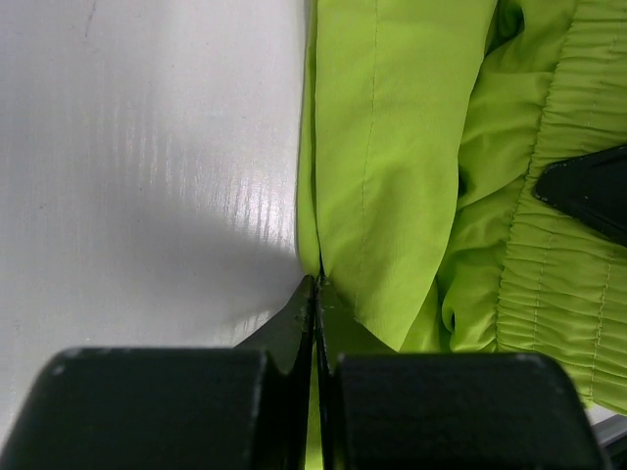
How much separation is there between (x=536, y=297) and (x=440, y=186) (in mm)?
59

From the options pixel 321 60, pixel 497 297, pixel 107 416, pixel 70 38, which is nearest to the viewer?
pixel 107 416

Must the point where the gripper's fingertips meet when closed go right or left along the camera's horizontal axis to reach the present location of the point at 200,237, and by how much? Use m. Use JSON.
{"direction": "left", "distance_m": 0.037}

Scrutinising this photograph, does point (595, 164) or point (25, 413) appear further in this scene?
point (595, 164)

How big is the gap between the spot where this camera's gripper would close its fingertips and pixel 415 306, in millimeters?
45

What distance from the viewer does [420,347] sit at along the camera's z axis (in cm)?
17.6

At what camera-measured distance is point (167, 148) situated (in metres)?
0.114

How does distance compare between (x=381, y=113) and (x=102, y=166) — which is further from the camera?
(x=381, y=113)

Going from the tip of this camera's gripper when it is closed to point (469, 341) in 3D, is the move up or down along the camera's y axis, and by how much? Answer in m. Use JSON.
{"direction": "down", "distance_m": 0.026}

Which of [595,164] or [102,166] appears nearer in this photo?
[102,166]

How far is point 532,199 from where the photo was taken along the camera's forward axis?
15.2 cm

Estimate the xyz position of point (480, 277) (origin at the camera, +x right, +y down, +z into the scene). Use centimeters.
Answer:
(7.0, 1.7, 16.4)

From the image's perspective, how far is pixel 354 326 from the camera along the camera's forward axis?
0.095 m

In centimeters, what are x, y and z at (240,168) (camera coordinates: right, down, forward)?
(-2.5, -2.3, 12.6)

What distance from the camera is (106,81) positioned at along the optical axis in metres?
0.101

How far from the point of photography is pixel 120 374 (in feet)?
0.110

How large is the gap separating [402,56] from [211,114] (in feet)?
0.228

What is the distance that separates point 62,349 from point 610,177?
0.188 m

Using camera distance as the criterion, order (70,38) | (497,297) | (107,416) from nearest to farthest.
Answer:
(107,416) < (70,38) < (497,297)

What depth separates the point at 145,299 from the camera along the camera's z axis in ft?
0.402

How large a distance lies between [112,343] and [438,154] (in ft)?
0.438

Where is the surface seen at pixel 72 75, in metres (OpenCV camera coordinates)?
(-0.063, -0.042, 0.098)

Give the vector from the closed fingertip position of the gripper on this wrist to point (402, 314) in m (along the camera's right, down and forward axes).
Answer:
(0.036, 0.013, 0.005)

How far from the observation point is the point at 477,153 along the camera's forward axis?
0.516 feet

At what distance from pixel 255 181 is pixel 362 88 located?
4.9 centimetres

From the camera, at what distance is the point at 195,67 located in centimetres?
11.1

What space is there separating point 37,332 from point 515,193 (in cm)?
17.6
